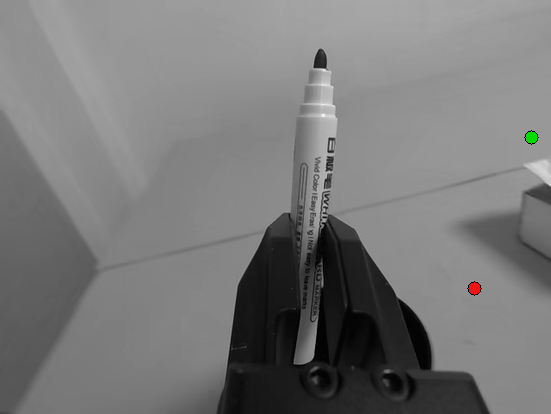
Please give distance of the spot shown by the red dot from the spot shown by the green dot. The distance of the spot shown by the red dot from the spot shown by the green dot is about 29.3 cm.
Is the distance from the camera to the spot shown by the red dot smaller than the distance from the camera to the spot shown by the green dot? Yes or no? Yes.
